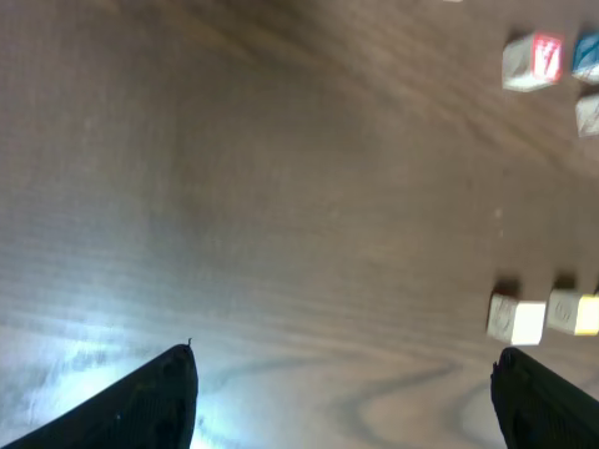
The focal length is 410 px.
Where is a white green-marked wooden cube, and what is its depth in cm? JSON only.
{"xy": [516, 318], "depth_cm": 30.8}
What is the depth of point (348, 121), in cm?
27.5
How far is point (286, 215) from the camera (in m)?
0.26
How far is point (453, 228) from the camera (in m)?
0.32
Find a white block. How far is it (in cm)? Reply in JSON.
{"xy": [574, 307], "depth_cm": 33.9}
